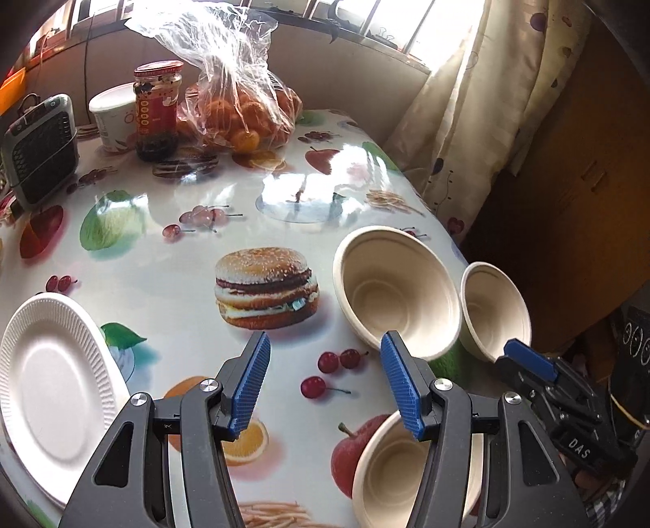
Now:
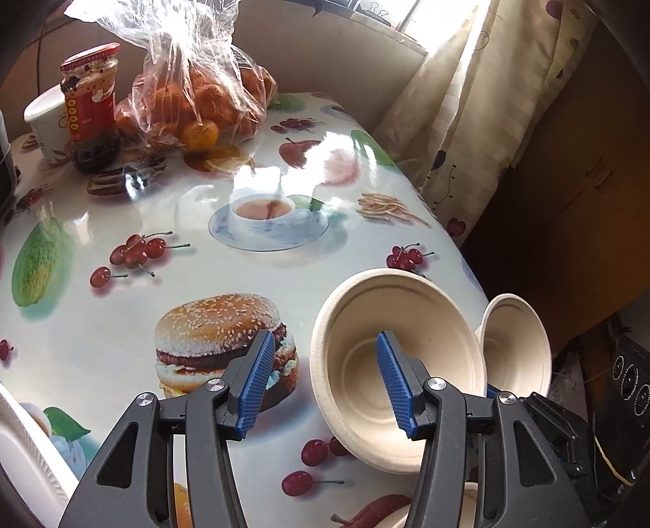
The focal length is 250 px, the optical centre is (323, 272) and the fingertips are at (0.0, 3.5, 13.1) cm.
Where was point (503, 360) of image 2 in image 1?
[488, 323]
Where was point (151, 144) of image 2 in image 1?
[206, 144]
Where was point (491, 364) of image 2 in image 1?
[476, 324]
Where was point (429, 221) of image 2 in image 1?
[424, 212]
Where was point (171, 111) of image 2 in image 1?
[223, 120]
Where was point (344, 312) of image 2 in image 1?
[352, 255]
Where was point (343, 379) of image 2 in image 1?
[354, 305]
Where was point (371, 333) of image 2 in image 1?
[373, 275]
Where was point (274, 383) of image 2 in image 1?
[301, 306]
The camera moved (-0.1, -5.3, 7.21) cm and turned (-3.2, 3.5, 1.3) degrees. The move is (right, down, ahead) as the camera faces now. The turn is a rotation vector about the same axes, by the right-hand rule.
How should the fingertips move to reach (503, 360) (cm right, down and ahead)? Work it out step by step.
Same point in image 1: (488, 323)
Lens distortion: too large to triangulate
Depth by eye ≈ 21.5 cm
Right of the camera ≈ 20.3 cm
Down from the camera ≈ 9.9 cm
Offset = (right, down, depth) − fingertips = (20.3, 9.9, 21.5) − (0.0, 3.5, 13.1) = (20.3, 6.4, 8.4) cm
If I closed now, would that point be between the fingertips? no
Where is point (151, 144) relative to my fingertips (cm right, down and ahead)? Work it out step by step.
Same point in image 1: (206, 144)
Lens distortion: too large to triangulate
Depth by eye ≈ 19.2 cm
Right of the camera ≈ -18.2 cm
Down from the camera ≈ -13.5 cm
Offset = (right, down, depth) − fingertips = (-18.2, -13.5, 19.2) − (0.0, 3.5, 13.1) = (-18.2, -17.0, 6.1) cm
If I closed now, would that point be between the fingertips? no
